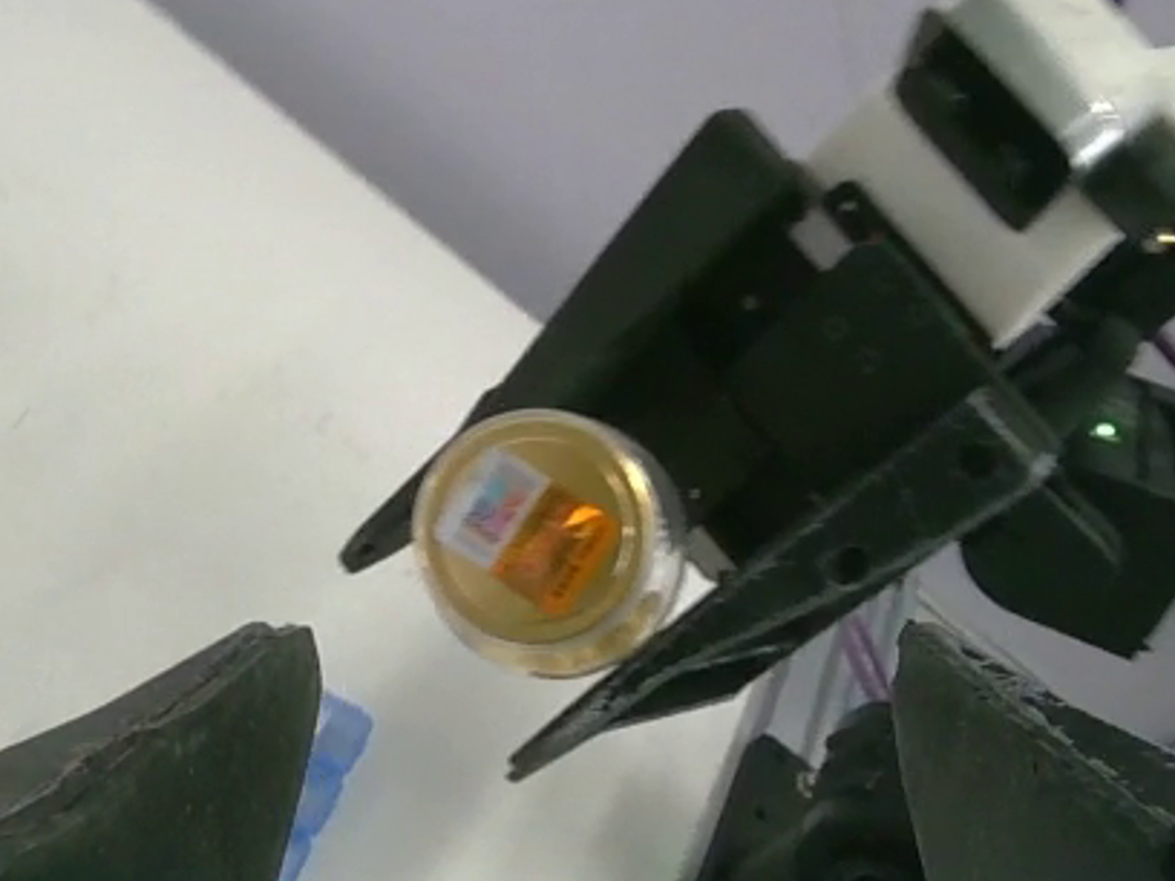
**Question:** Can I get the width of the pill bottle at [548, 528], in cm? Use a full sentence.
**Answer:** The real-world width of the pill bottle at [548, 528] is close to 4.3 centimeters.

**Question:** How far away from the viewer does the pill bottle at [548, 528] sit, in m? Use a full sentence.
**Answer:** The z-distance from the camera to the pill bottle at [548, 528] is 0.185 meters.

